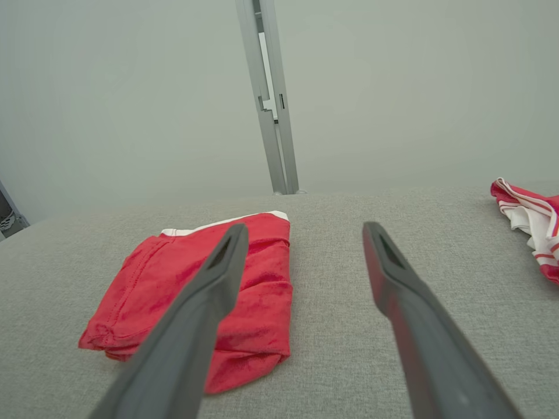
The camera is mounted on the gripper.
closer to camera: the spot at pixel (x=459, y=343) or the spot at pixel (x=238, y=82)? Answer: spot at pixel (x=459, y=343)
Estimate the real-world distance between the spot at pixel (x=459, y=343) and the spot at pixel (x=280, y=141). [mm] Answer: 738
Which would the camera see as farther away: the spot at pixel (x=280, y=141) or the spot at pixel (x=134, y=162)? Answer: spot at pixel (x=134, y=162)
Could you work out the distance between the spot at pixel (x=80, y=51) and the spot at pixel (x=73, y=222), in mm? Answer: 499
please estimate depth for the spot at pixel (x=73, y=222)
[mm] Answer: 552
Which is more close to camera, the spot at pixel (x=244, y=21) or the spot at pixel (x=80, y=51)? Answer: spot at pixel (x=244, y=21)
